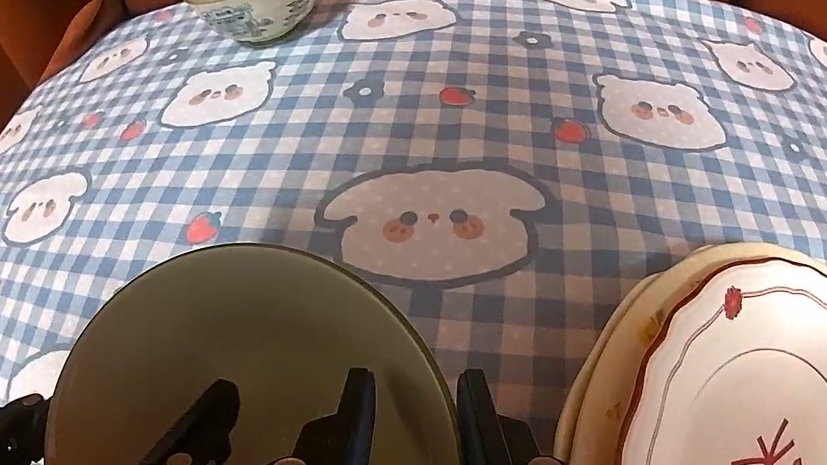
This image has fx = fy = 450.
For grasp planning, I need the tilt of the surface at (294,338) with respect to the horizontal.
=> about 52°
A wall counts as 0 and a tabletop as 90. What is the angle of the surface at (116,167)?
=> about 90°
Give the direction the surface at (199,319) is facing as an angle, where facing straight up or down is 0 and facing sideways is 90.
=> about 56°
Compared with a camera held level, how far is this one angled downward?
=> about 55°
